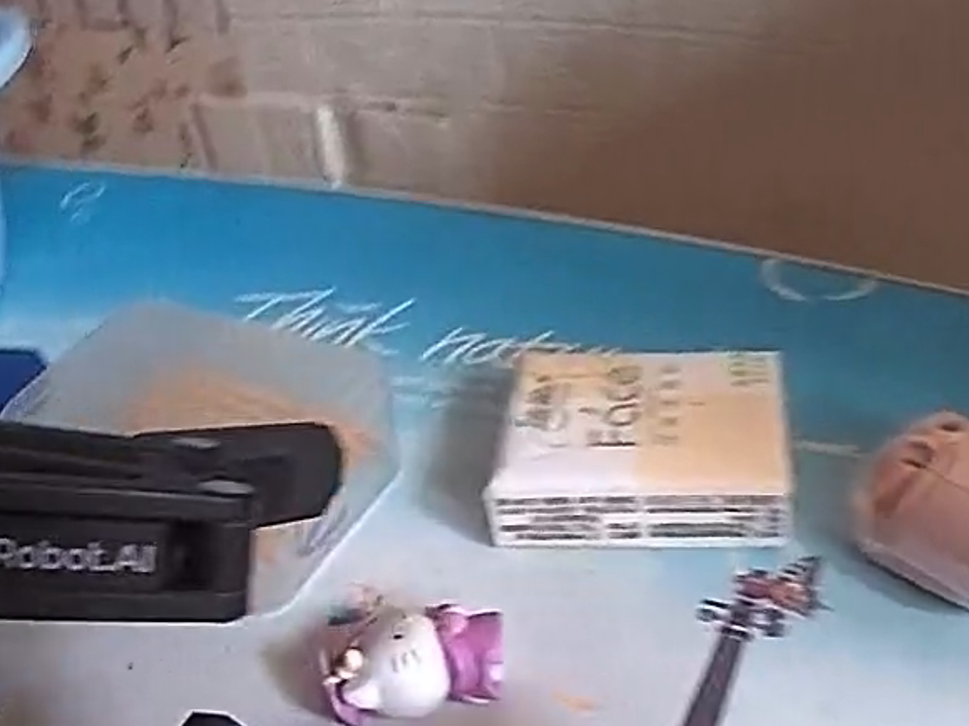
**Question:** To start with the rightmost of the two items in the image, which should the arm pick up, the small pink-and-white toy located at (407, 664) or the tissue pack located at (641, 447)?
**Answer:** the tissue pack

**Question:** Sweeping across the picture rightward, which of the small pink-and-white toy located at (407, 664) or the tissue pack located at (641, 447) gets touched first?
**Answer:** the small pink-and-white toy

**Question:** Rejecting the object shown lower in the frame, which of the tissue pack located at (641, 447) or the small pink-and-white toy located at (407, 664) would be chosen?
**Answer:** the tissue pack

